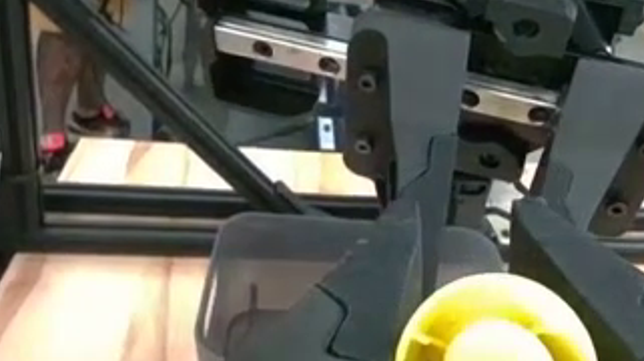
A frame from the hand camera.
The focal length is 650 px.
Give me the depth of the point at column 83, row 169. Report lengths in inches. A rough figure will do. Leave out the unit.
26
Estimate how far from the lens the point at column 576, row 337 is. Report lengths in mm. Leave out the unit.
65
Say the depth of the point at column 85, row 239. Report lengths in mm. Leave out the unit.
548
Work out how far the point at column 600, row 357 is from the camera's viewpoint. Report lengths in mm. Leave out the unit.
67
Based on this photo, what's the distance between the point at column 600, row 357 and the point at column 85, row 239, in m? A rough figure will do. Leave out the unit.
0.53
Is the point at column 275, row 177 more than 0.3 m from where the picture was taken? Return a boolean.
true
